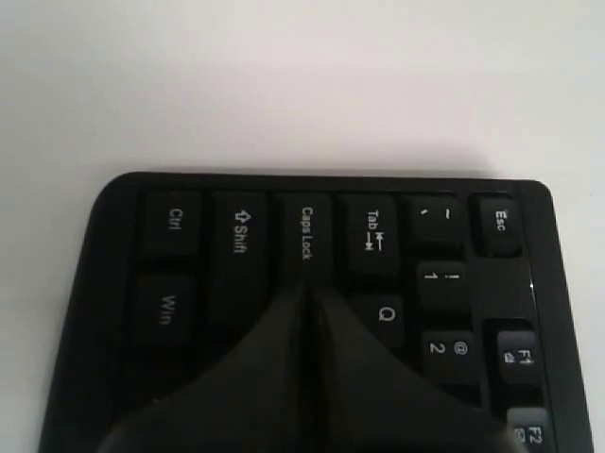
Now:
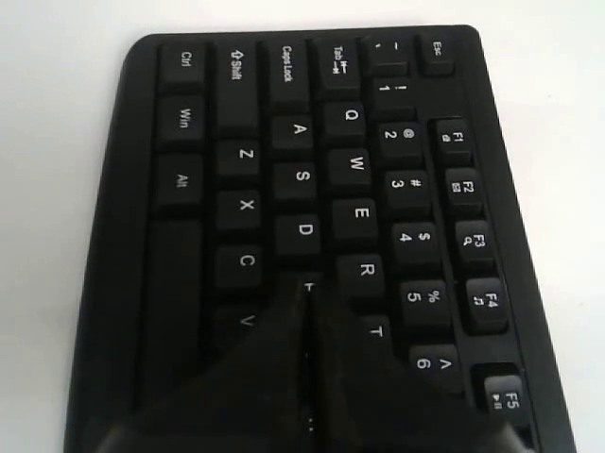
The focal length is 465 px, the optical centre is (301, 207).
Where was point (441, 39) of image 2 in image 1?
[506, 205]
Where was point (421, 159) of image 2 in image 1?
[475, 386]
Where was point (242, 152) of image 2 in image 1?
hidden
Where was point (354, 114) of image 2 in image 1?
[391, 314]
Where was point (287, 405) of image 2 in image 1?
on the gripper
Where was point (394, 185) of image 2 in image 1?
hidden
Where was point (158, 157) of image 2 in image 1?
[128, 367]
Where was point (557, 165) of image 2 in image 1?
out of view
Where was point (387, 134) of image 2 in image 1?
[432, 347]
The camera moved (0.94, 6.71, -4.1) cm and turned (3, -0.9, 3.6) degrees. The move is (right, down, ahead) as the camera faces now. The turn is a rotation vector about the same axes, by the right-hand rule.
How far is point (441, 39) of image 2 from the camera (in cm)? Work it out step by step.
In image 1: (506, 205)
Lens distortion: small
Without the rotation = (506, 205) rotated by (-3, 0.9, -3.6) degrees = (515, 216)
Shift in y = 216 − 39 = 177 px
Pixels from centre = 216 − 207 = 9 px
Depth = (focal length × move down − pixels from centre × move ahead) ÷ shift = (465 × 6.71 − 9 × (-4.1)) ÷ 177 = (3120.15 − (-36.9)) ÷ 177 = 3157.05 ÷ 177 = 17.8 cm
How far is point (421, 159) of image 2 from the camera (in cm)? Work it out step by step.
In image 1: (475, 386)
Lens distortion: small
Without the rotation = (475, 386) rotated by (-3, 0.9, -3.6) degrees = (499, 404)
Shift in y = 404 − 159 = 245 px
Pixels from centre = 404 − 207 = 197 px
Depth = (focal length × move down − pixels from centre × move ahead) ÷ shift = (465 × 6.71 − 197 × (-4.1)) ÷ 245 = (3120.15 − (-807.7)) ÷ 245 = 3927.85 ÷ 245 = 16.0 cm
